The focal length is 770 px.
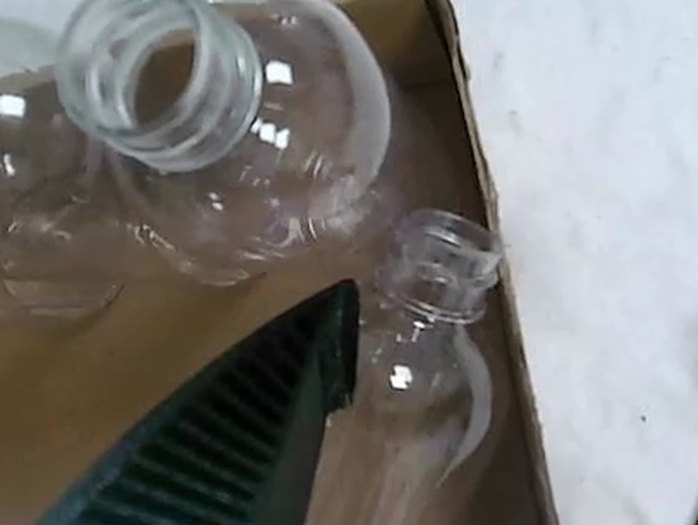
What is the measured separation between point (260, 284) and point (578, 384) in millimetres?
81

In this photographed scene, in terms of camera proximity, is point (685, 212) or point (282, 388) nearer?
point (282, 388)

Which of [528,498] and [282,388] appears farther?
[528,498]

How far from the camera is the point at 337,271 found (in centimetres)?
19.3

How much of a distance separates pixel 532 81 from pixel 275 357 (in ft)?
0.35

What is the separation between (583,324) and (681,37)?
72 millimetres

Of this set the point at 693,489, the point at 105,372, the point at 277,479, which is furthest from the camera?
the point at 105,372

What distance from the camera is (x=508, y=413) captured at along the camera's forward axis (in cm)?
17.7

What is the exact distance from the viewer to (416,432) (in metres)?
0.18

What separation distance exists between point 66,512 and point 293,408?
32 mm

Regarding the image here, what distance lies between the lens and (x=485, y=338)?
7.15 inches

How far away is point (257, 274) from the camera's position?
195mm

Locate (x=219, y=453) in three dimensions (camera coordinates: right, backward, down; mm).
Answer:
(-16, -100, 24)

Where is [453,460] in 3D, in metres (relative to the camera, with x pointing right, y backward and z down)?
(0.024, -0.179, 0.045)

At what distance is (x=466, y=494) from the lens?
17.9cm

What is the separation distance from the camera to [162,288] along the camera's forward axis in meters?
0.20

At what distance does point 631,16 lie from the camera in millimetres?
181
